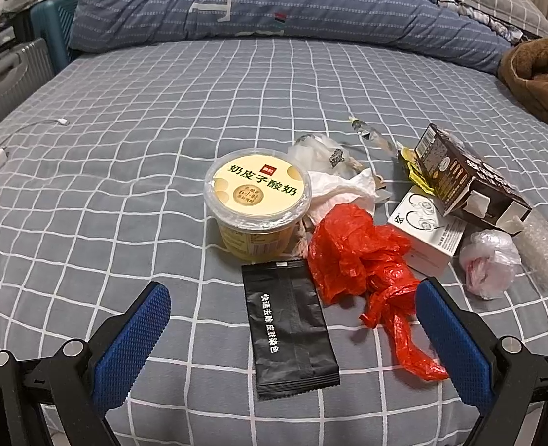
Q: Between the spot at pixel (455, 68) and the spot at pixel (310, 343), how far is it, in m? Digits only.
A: 0.936
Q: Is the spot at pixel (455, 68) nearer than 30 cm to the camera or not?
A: no
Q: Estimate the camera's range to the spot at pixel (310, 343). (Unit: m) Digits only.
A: 0.215
